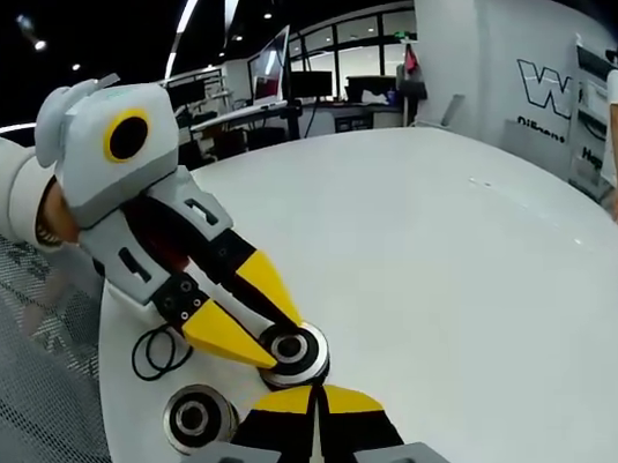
Checking: how far is the point at (335, 183) from my camera right now?
341 mm.
Need depth of the point at (168, 189) from the camera.
132 mm.
At what distance from the camera does the point at (322, 219) appear?
259 mm.
What's the camera's distance to the point at (229, 243)?
130 mm.
Please determine how far apart the point at (421, 415) and the point at (335, 183) are.
299 mm.
Tell me the distance from the viewpoint to the point at (335, 228).
243 mm.
What's the straight distance from the point at (322, 219) over to the point at (168, 189)?
163 mm.
